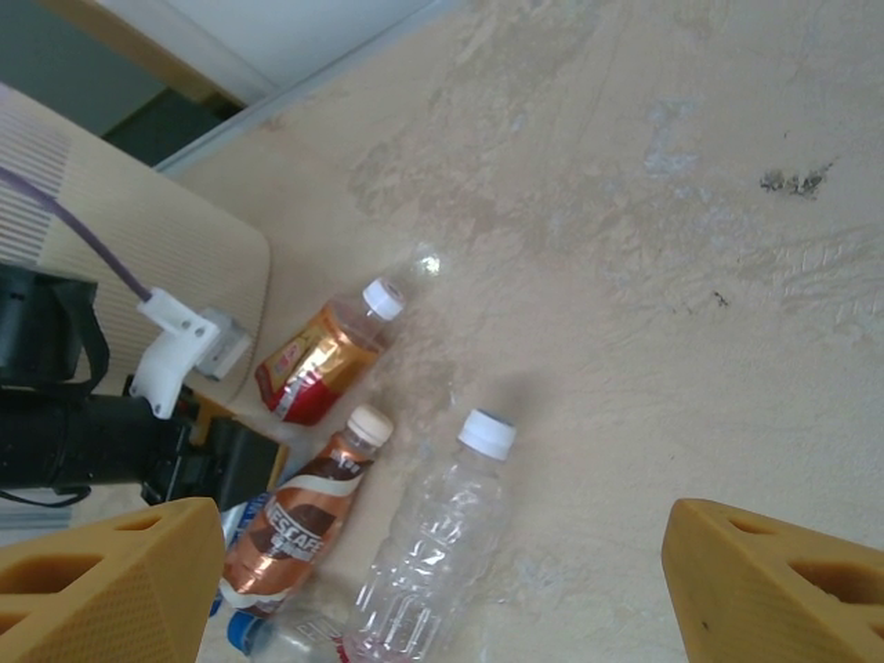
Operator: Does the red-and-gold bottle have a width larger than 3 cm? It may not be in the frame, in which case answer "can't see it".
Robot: Yes
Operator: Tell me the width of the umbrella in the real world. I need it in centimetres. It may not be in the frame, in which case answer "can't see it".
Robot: can't see it
